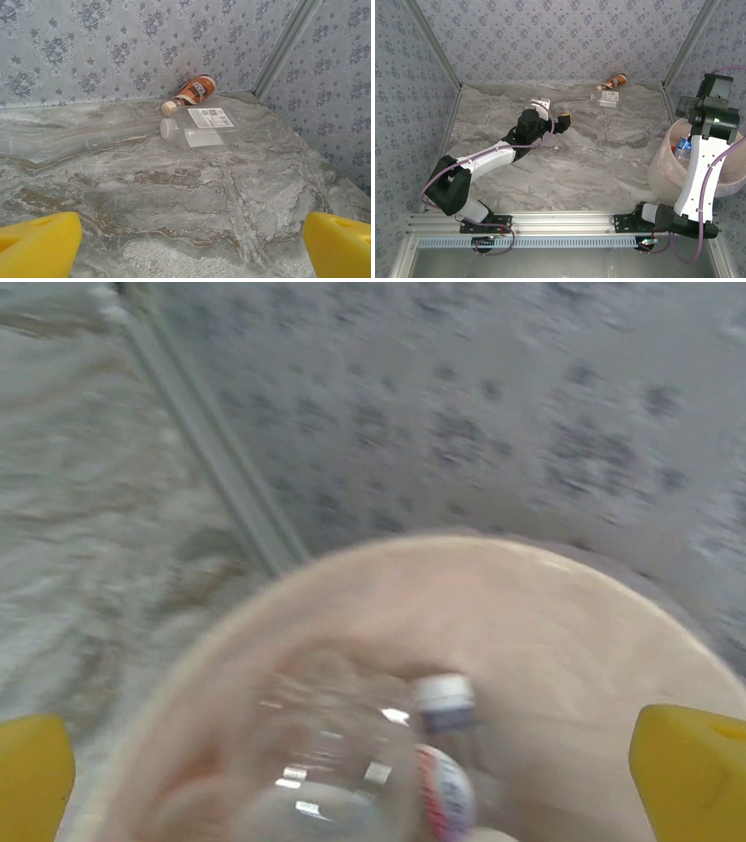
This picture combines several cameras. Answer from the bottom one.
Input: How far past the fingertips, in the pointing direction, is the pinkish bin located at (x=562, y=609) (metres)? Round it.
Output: 0.14 m
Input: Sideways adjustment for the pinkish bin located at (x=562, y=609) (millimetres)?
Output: Right: 93 mm
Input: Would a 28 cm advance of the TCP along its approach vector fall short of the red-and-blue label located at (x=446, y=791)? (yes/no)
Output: No
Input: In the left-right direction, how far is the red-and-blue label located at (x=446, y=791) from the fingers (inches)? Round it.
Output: Right: 2 in
